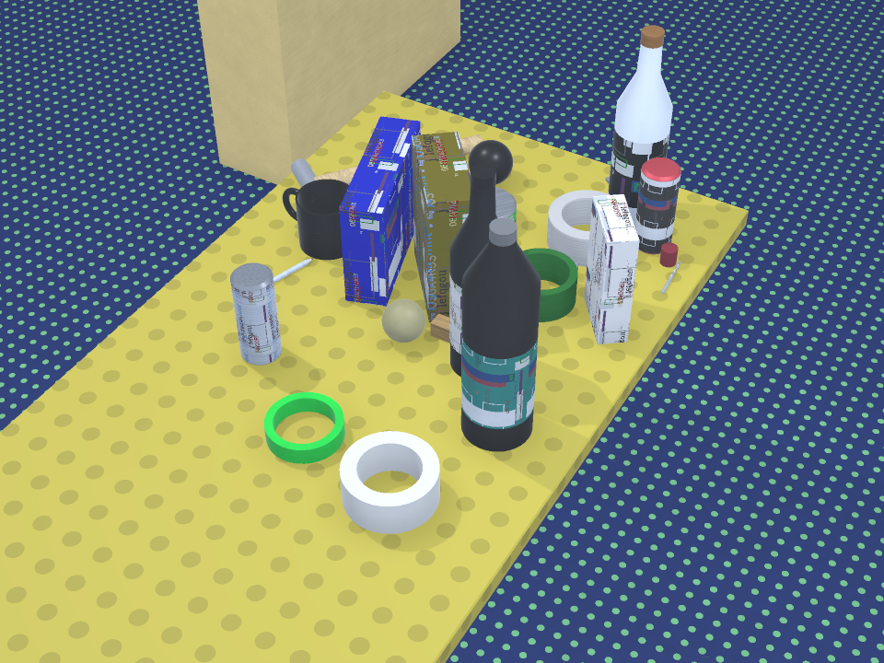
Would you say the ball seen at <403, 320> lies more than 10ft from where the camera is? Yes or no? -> no
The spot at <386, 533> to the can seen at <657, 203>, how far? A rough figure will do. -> 2ft
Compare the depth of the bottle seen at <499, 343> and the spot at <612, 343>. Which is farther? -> the spot at <612, 343>
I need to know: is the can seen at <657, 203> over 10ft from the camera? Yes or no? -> no
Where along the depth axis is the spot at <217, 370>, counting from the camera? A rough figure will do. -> 6ft
